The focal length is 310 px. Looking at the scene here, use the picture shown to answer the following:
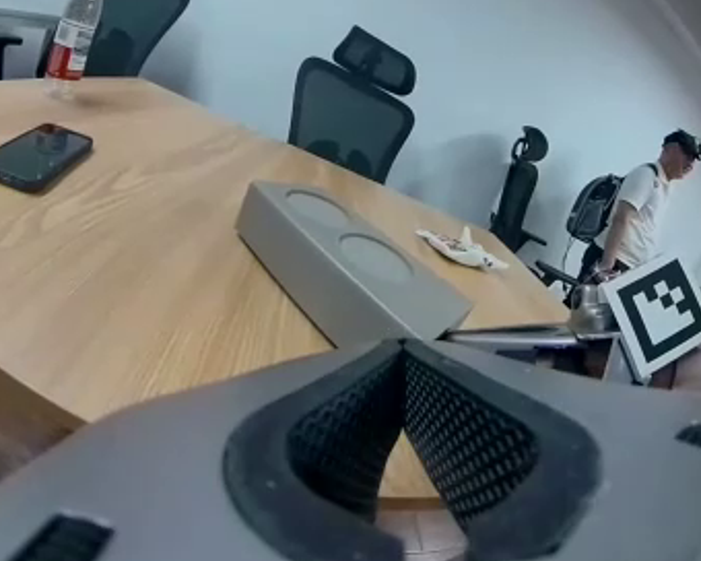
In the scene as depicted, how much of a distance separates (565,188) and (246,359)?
2.193 metres

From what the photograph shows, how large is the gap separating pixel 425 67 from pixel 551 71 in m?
0.802

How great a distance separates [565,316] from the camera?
1.921 feet

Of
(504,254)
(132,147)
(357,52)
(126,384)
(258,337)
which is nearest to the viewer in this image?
(126,384)

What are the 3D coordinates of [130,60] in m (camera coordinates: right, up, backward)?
(-0.867, 0.750, -0.869)

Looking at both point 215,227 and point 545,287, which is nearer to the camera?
point 215,227

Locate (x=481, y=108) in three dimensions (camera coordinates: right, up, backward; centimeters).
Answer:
(72.1, 93.0, -143.2)

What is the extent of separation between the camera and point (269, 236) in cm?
30.6

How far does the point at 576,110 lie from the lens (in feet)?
4.652

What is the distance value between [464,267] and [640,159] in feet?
7.440

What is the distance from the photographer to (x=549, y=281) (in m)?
1.389

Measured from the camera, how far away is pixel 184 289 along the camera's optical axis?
0.253 meters

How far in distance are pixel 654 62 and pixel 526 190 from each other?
1650 mm

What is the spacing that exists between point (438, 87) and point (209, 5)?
1.283 meters

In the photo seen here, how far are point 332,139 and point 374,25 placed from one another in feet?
2.522

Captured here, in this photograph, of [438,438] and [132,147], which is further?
[132,147]

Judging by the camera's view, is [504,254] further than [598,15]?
No

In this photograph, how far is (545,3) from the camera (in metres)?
1.066

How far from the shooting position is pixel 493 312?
0.472 metres

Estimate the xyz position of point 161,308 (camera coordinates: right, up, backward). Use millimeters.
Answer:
(-141, -26, -227)

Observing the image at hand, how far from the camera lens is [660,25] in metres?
1.022

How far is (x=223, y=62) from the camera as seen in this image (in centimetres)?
127.8

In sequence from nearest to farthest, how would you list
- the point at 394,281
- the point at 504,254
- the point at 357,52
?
the point at 394,281, the point at 504,254, the point at 357,52
